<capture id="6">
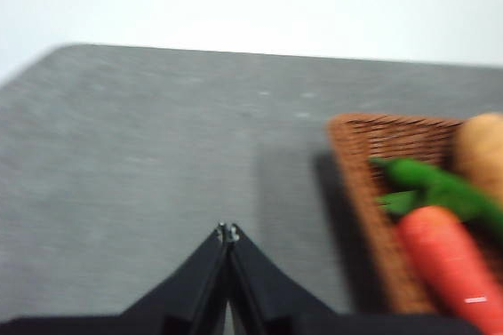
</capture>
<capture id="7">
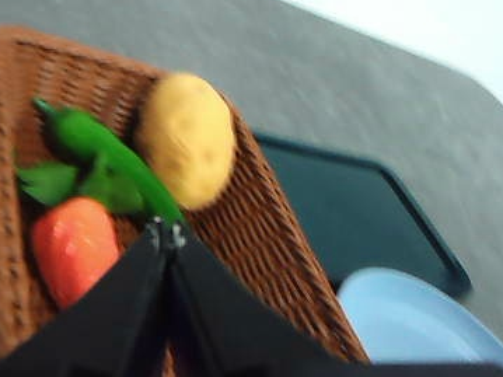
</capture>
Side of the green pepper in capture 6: right.
